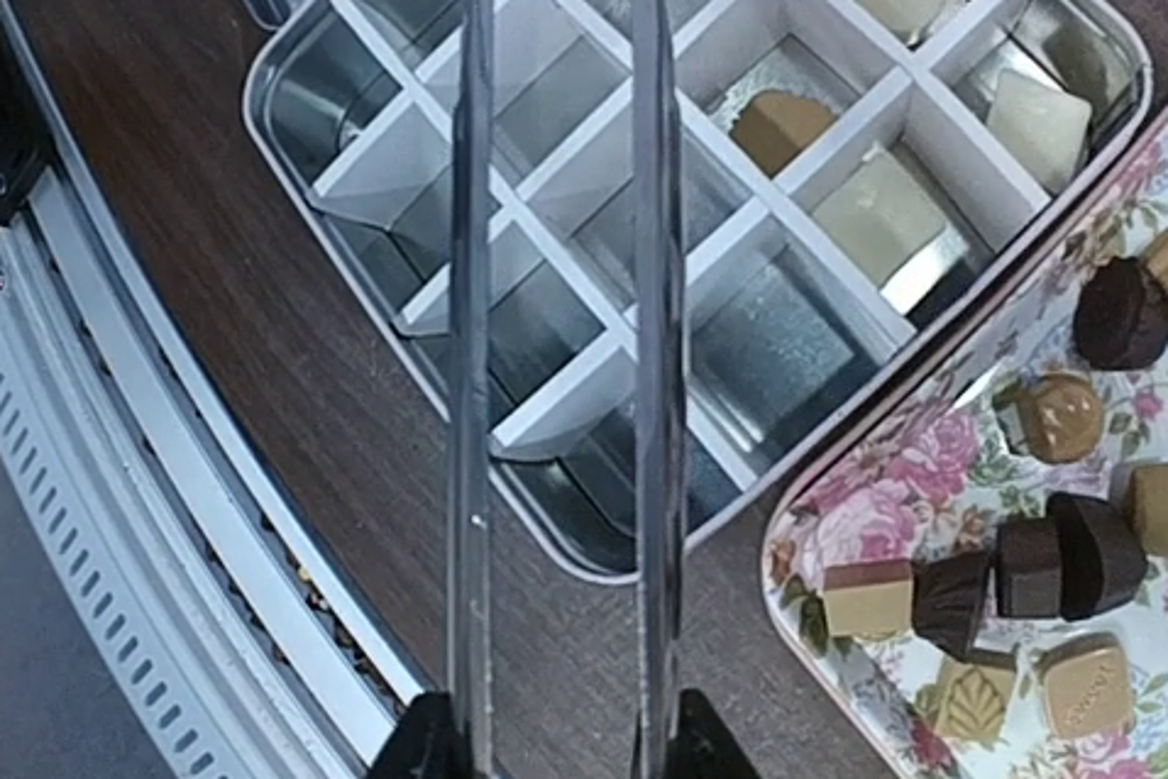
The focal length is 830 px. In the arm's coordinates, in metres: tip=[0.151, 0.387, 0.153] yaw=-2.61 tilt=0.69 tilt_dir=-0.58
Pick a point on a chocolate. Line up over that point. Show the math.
Chocolate: at (1103, 555)
Spot straight below the gripper: (731, 564)
Gap right in the picture ~ 0.096 m
Gap up in the picture ~ 0.000 m
Picture right, in the arm's axes = (cos(yaw), sin(yaw)) = (cos(-2.61), sin(-2.61)) = (-0.862, -0.507)
Picture up, in the arm's axes = (-sin(yaw), cos(yaw)) = (0.507, -0.862)
Move = gap right * picture right + gap up * picture up = 0.096 * (-0.862, -0.507) + 0.000 * (0.507, -0.862) = (-0.083, -0.049) m
Goal = tip + move = (0.151, 0.387) + (-0.083, -0.049) = (0.068, 0.338) m
Length of the move = sqrt((-0.083)**2 + (-0.049)**2) = 0.096 m
Lined up already (within 0.02 m)? 0.096 >= 0.02, so no
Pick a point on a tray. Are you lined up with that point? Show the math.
Tray: at (797, 338)
Spot straight below the gripper: (731, 564)
Gap right in the picture ~ 0.022 m
Gap up in the picture ~ 0.061 m
Picture right, in the arm's axes = (cos(yaw), sin(yaw)) = (cos(-2.61), sin(-2.61)) = (-0.862, -0.507)
Picture up, in the arm's axes = (-sin(yaw), cos(yaw)) = (0.507, -0.862)
Move = gap right * picture right + gap up * picture up = 0.022 * (-0.862, -0.507) + 0.061 * (0.507, -0.862) = (0.012, -0.064) m
Goal = tip + move = (0.151, 0.387) + (0.012, -0.064) = (0.163, 0.323) m
Length of the move = sqrt(0.012**2 + (-0.064)**2) = 0.065 m
Lined up (within 0.02 m)? 0.065 >= 0.02, so no
